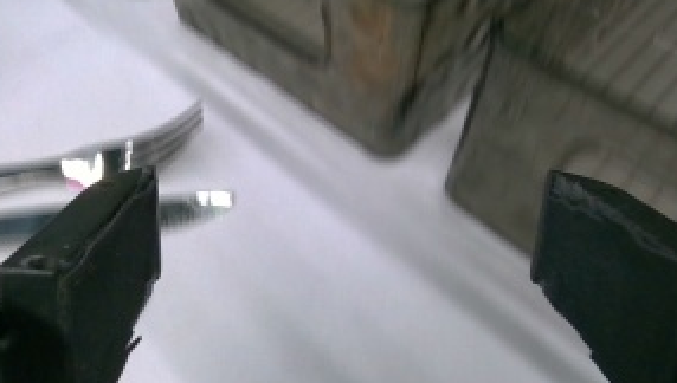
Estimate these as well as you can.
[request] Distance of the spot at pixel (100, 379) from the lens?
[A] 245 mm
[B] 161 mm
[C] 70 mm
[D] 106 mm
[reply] C
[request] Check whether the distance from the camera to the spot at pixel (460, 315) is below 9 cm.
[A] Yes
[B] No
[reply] B
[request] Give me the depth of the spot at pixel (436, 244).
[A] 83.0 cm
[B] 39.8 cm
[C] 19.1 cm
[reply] C
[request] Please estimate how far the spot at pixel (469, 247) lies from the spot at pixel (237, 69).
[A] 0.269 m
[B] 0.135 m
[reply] B
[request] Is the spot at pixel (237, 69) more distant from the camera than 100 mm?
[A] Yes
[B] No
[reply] A
